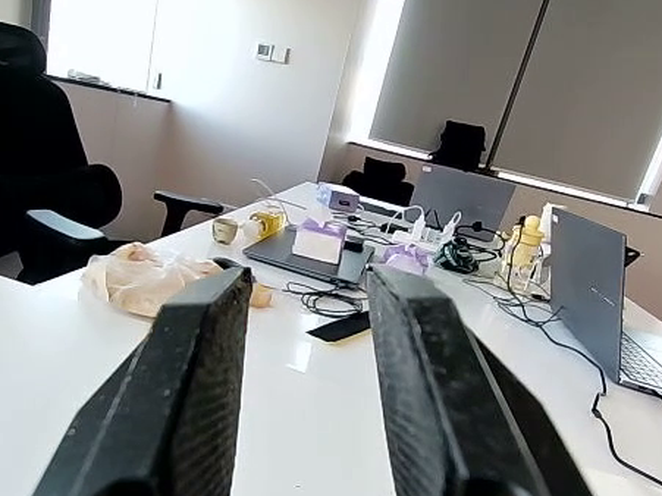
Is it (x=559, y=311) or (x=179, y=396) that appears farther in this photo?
(x=559, y=311)

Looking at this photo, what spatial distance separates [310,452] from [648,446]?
438 mm

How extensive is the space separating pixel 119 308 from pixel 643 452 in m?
0.649

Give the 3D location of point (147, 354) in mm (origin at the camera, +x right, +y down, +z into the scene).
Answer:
(-27, 16, 64)

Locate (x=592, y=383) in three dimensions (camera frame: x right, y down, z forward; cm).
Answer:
(39.1, 20.5, 70.5)

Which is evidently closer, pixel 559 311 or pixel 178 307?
pixel 178 307

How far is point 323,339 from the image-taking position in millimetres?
604

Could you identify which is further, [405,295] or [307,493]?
[307,493]

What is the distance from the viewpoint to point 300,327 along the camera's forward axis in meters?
0.622

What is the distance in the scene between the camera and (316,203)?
5.040 ft

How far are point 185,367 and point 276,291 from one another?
666mm

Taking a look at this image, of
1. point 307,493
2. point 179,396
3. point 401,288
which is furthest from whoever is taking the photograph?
point 307,493

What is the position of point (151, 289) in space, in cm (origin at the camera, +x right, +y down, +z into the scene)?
(-22.5, 5.3, 54.2)

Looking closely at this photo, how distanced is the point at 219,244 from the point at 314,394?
456mm

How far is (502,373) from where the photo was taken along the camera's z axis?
0.214 ft

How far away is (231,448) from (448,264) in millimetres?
1121

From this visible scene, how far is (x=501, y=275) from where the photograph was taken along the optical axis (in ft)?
3.640

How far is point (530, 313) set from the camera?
0.962m

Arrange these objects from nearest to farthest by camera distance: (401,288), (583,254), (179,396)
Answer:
(179,396)
(401,288)
(583,254)

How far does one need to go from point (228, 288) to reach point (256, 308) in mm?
571

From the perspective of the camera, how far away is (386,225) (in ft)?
4.757

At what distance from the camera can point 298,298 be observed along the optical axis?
719 millimetres

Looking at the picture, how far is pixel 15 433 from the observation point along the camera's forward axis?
0.322m
